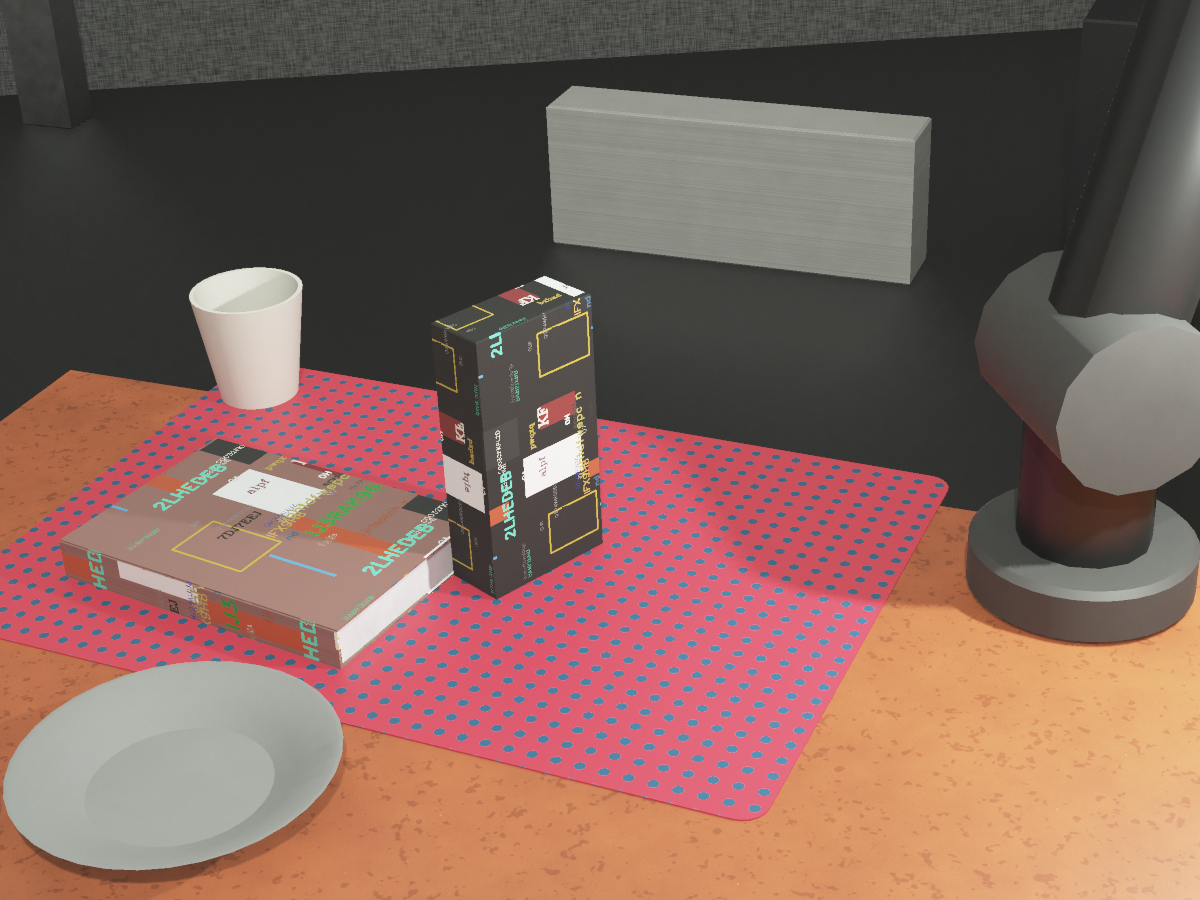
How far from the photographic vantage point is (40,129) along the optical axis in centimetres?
434.8

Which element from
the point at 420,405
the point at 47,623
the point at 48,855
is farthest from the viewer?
the point at 420,405

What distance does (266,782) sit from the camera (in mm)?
1028

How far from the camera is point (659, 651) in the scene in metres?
1.122

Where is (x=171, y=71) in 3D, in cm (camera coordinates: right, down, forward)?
(-98.7, -87.2, 456.8)

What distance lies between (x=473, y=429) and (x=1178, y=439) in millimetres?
388

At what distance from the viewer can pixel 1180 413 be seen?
3.471 feet

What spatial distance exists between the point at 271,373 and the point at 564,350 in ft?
1.064

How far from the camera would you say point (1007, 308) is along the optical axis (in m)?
1.106

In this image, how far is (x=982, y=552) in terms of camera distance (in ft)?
3.734

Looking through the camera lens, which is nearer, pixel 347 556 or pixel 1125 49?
pixel 347 556

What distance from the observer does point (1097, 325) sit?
104.4cm

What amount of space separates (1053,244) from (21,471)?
2.561 metres

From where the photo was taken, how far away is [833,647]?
3.670 ft

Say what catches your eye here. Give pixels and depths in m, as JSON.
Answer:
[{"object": "plate", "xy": [173, 765], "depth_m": 1.044}, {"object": "cup", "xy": [251, 339], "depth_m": 1.370}]

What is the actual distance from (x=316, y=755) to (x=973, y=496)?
1902 millimetres

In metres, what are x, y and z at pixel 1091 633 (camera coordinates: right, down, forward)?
(0.274, 0.102, 1.105)

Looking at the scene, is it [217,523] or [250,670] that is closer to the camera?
[250,670]
